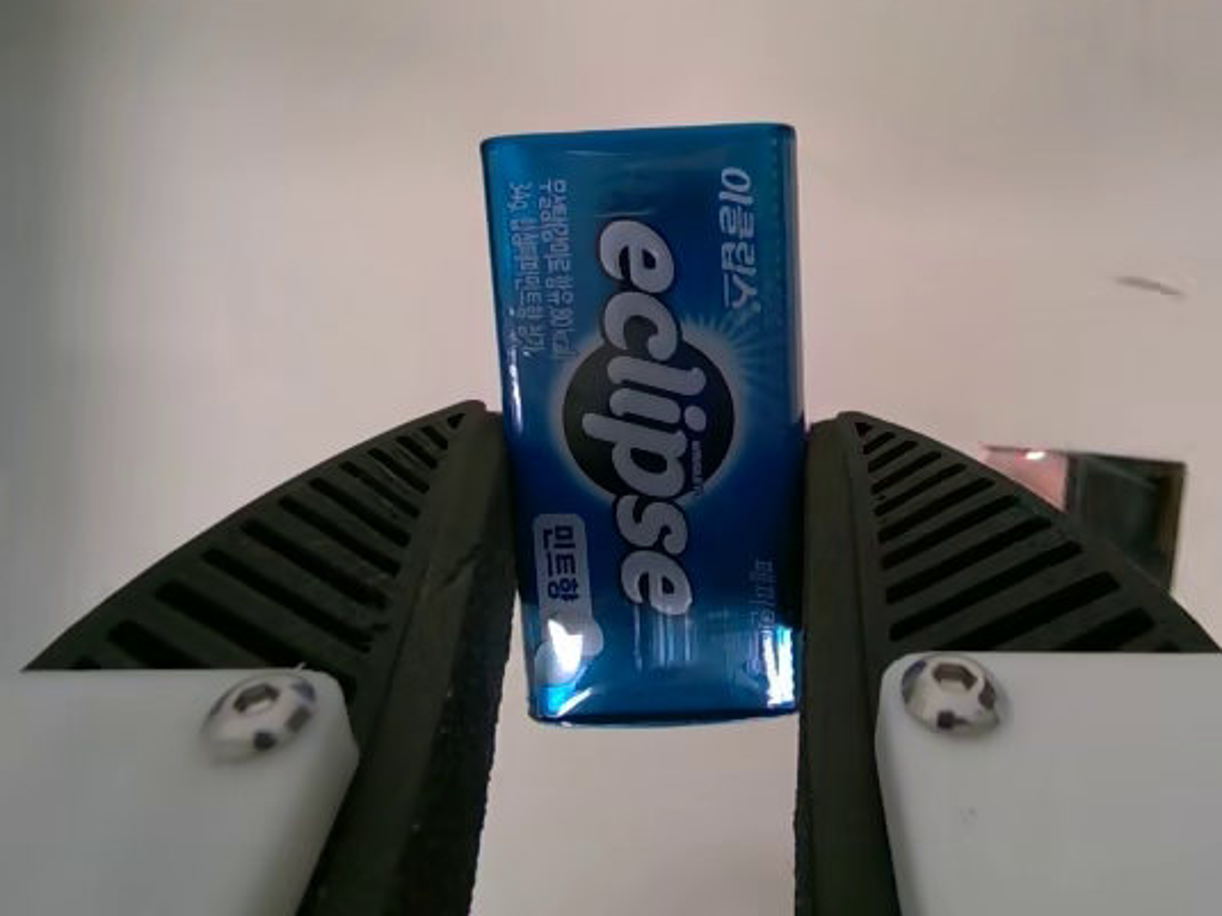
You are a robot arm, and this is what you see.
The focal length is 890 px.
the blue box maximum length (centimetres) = 7.5
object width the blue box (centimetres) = 3.8
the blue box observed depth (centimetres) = 10.9
